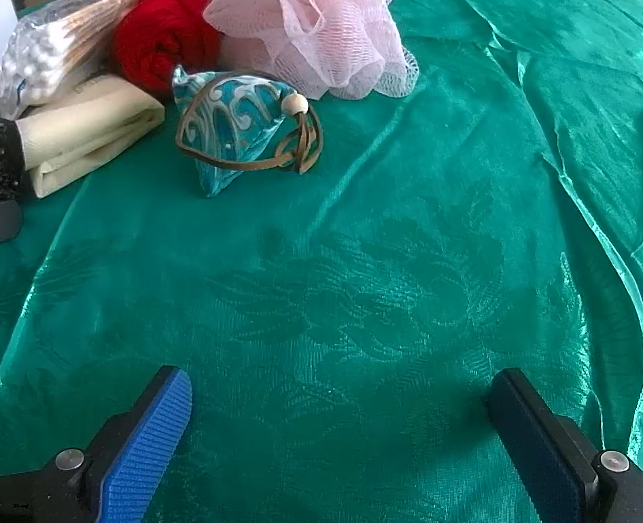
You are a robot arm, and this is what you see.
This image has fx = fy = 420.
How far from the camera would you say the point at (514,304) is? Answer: Its depth is about 5 inches.
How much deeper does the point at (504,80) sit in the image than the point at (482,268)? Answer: I'd say 3 inches.
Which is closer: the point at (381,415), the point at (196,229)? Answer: The point at (381,415) is the nearer one.
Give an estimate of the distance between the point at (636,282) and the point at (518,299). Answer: Best guess: 2 inches.
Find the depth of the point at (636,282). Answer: Approximately 5 inches.
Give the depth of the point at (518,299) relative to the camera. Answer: Looks like 5 inches.
